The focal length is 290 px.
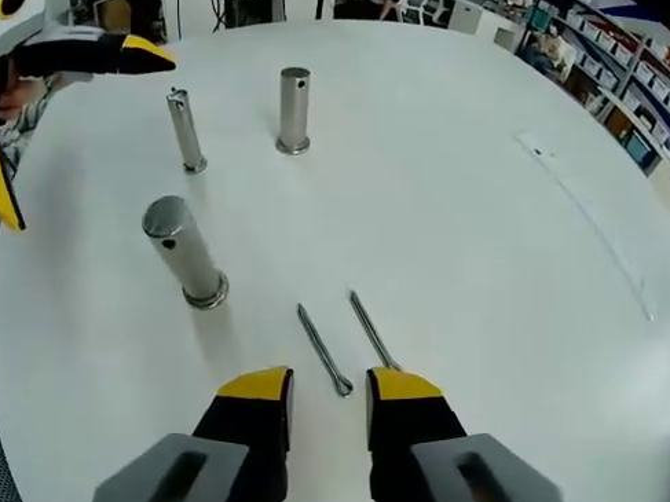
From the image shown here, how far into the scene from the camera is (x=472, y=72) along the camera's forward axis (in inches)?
15.91

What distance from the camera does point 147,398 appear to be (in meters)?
0.110

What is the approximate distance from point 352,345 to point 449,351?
0.055m

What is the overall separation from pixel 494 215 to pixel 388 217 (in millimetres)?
95

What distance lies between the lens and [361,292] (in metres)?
0.159

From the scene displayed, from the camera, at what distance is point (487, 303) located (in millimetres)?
165

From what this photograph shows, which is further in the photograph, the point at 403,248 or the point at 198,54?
the point at 198,54

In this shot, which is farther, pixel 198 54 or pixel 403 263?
pixel 198 54

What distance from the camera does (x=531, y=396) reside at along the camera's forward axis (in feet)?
0.440

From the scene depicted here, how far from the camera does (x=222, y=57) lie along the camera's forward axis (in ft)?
1.014

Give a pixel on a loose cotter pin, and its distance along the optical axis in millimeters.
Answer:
[323, 350], 138 millimeters

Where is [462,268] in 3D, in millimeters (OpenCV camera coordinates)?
(83, 12, 177)

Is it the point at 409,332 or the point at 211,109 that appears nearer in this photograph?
the point at 409,332

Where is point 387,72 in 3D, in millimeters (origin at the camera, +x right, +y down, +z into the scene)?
(72, -232, 326)

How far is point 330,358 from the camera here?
0.136m

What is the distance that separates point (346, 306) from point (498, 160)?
224 mm

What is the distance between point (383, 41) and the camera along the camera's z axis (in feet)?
1.339

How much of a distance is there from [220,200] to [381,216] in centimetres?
10.7
